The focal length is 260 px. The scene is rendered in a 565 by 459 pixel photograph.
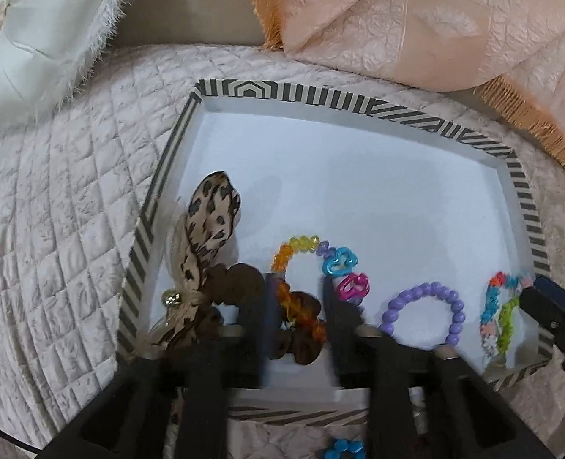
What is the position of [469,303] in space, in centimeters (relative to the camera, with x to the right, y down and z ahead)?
(14.8, 6.1, 16.3)

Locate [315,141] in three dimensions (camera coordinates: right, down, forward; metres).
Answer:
(0.027, -0.073, 0.205)

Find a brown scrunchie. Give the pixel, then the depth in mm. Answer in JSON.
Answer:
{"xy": [236, 287], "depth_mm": 139}

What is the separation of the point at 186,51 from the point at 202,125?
0.594 ft

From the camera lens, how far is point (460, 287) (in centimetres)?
16.7

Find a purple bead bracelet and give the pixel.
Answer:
(426, 316)

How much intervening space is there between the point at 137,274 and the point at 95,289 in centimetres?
6.2

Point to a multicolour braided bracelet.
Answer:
(498,312)

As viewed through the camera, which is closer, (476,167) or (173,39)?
(476,167)

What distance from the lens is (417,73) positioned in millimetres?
236

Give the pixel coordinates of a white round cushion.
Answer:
[42,25]

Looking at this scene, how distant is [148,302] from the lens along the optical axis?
0.475 ft

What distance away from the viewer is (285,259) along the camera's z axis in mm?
163

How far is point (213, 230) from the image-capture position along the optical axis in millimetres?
137

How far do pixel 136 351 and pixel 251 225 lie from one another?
0.112 m

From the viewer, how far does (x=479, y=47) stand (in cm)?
17.1

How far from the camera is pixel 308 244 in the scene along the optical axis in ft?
0.550

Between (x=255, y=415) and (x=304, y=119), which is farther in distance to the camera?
(x=304, y=119)

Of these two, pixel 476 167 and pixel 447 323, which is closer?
pixel 447 323

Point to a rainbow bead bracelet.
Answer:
[321,257]

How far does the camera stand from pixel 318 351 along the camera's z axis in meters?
0.137

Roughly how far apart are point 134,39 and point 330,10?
0.308 m

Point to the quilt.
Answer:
[59,215]
